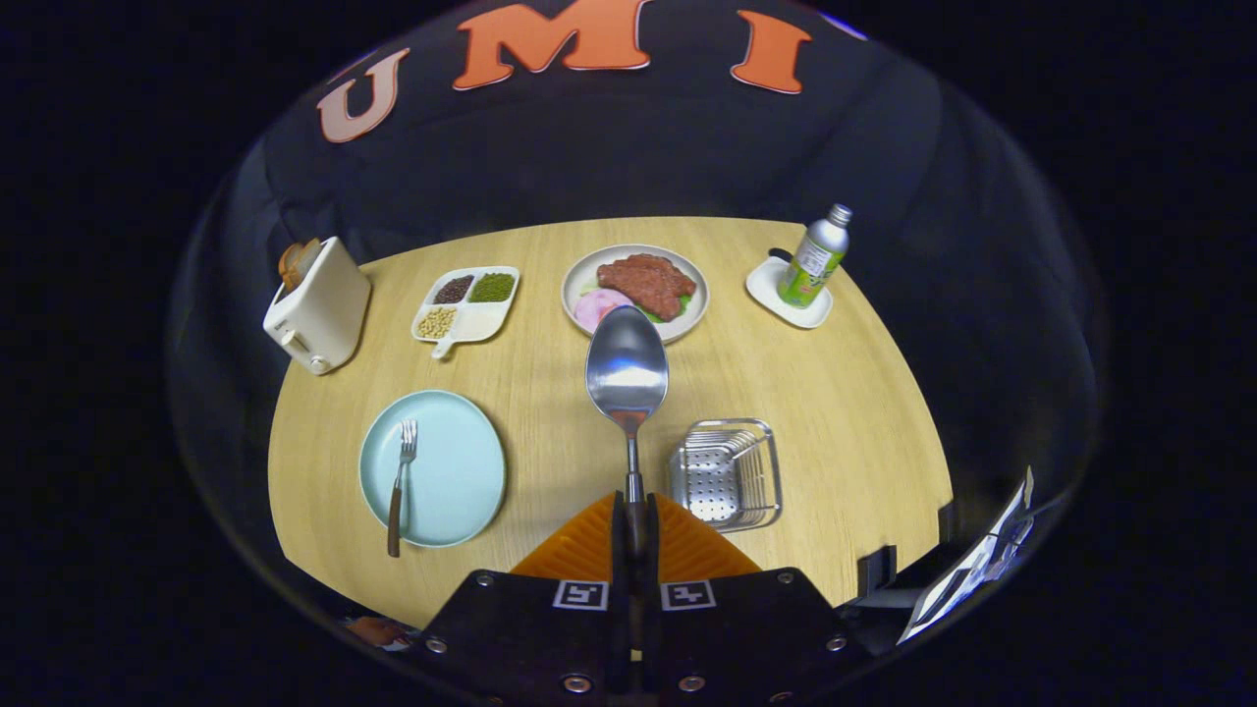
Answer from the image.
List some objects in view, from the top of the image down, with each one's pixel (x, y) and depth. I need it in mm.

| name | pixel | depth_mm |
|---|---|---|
| green aluminum bottle | [824, 244] | 340 |
| white round plate | [580, 277] | 470 |
| white divided dish | [761, 284] | 478 |
| white divided dish | [472, 322] | 419 |
| fork with brown handle | [409, 428] | 323 |
| metal wire basket | [725, 472] | 313 |
| light blue plate | [453, 488] | 292 |

